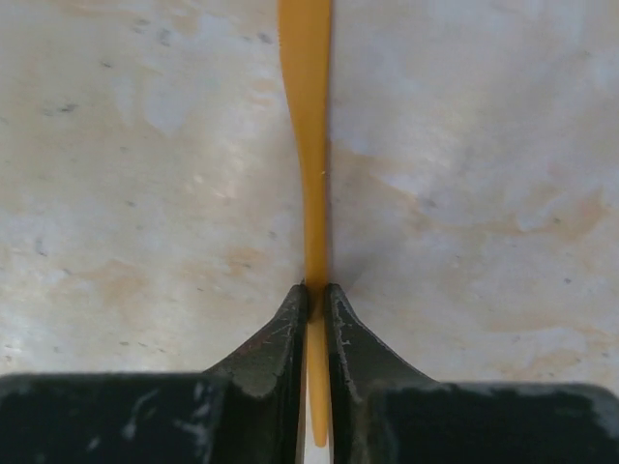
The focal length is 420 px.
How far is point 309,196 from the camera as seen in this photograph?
0.14 m

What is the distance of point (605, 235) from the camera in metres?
0.13

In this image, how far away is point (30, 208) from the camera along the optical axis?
0.15 m

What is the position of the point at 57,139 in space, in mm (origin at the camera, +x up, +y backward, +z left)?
(29, -135, 79)

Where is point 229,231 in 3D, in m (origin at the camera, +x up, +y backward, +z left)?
(0.000, -0.143, 0.027)

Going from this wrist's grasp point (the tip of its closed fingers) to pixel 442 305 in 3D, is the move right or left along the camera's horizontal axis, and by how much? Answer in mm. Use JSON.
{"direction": "right", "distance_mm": 45}

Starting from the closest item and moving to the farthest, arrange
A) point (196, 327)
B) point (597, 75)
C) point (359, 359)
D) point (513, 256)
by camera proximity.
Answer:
point (359, 359), point (597, 75), point (513, 256), point (196, 327)

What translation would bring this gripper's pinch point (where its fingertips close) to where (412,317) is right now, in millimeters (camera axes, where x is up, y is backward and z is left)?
(-10, -3, -35)

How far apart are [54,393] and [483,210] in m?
0.13

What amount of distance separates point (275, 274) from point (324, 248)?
0.067ft

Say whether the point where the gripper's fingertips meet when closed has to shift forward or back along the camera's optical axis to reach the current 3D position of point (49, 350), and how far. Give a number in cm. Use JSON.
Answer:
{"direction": "forward", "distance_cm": 2.3}

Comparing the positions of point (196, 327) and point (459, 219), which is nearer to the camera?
point (459, 219)

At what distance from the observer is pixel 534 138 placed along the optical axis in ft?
0.40

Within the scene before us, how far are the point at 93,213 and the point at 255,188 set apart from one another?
57 millimetres

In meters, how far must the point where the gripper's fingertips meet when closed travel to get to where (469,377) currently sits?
0.07

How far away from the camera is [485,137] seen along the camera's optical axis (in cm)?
12.4

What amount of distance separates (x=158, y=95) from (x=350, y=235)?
0.242ft

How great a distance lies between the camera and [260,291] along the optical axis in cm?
15.3

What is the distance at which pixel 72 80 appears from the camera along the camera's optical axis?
12.7 cm

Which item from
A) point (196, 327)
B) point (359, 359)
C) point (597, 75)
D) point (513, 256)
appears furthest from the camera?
point (196, 327)

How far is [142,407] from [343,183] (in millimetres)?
108

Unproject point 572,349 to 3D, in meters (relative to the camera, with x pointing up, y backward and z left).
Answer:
(-0.045, -0.153, -0.100)

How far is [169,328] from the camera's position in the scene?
0.16m

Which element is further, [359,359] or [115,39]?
[115,39]

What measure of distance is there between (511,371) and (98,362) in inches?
6.52

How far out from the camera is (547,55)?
0.371 ft
